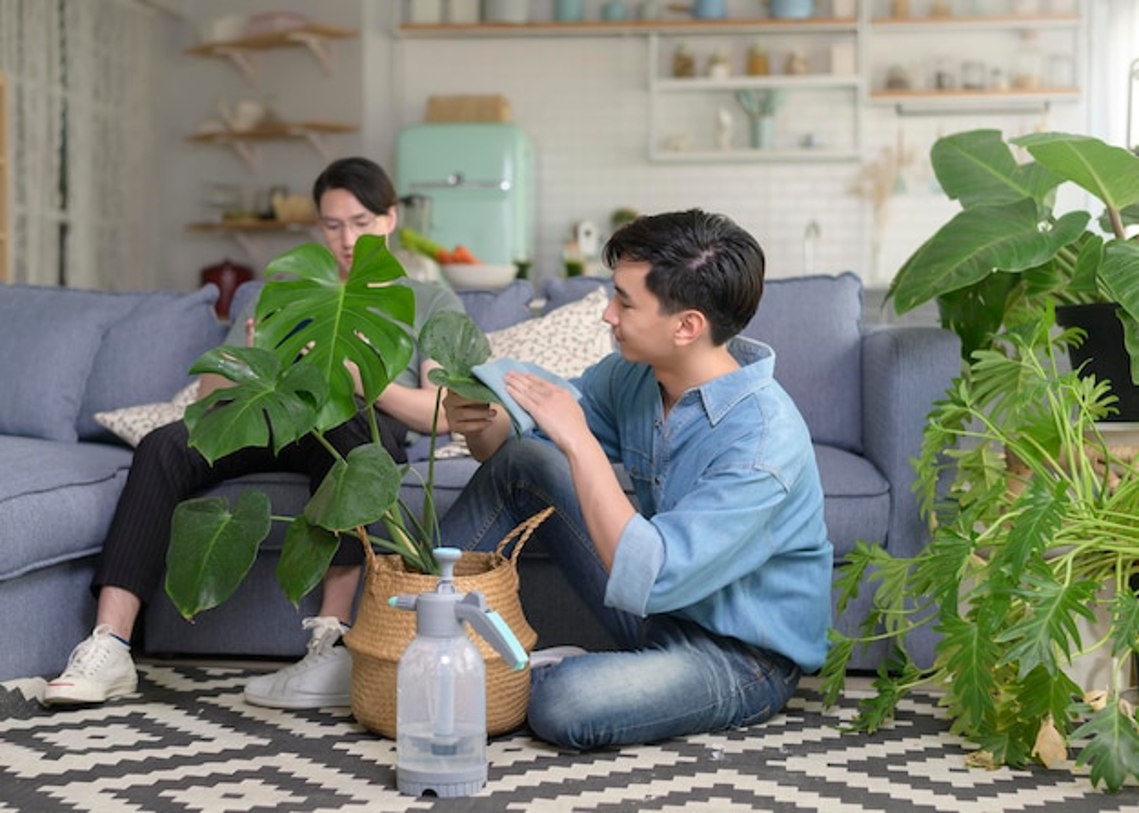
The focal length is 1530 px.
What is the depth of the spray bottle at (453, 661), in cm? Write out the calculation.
Edge pixels: (452, 547), (460, 797)
True span ≈ 37.7 cm
Span in the image = √((460 − 452)² + (797 − 547)²) = 250 px
Depth = focal length × true span / span in the image = 1530 × 37.7 / 250 = 230.7 cm
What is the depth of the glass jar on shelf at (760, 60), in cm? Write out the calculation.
Edge pixels: (757, 45), (757, 76)
True span ≈ 15.7 cm
Span in the image = 76 − 45 = 31 px
Depth = focal length × true span / span in the image = 1530 × 15.7 / 31 = 774.9 cm
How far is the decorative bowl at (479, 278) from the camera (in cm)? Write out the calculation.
Edge pixels: (441, 271), (518, 271)
True span ≈ 25.0 cm
Span in the image = 518 − 441 = 77 px
Depth = focal length × true span / span in the image = 1530 × 25.0 / 77 = 496.8 cm
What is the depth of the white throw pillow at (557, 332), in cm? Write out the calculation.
Edge pixels: (491, 357), (606, 308)
True span ≈ 29.7 cm
Span in the image = √((606 − 491)² + (357 − 308)²) = 125 px
Depth = focal length × true span / span in the image = 1530 × 29.7 / 125 = 363.5 cm
